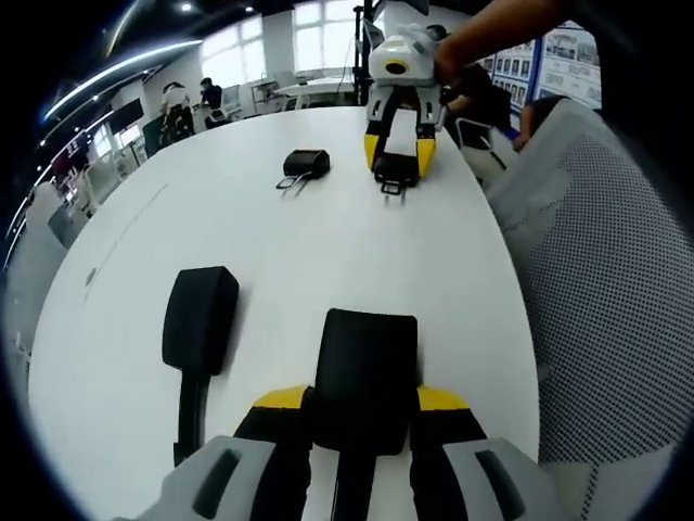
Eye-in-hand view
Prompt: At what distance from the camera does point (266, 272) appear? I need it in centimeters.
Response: It's about 16.6 centimeters away.

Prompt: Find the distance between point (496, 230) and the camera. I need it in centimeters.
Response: Close to 19.6 centimeters.

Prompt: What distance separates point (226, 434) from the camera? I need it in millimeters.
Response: Roughly 96 millimeters from the viewpoint.

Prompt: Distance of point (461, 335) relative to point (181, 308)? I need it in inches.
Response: 7.2 inches

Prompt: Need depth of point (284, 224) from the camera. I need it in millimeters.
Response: About 199 millimeters from the camera.

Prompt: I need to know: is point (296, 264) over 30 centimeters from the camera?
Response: No.

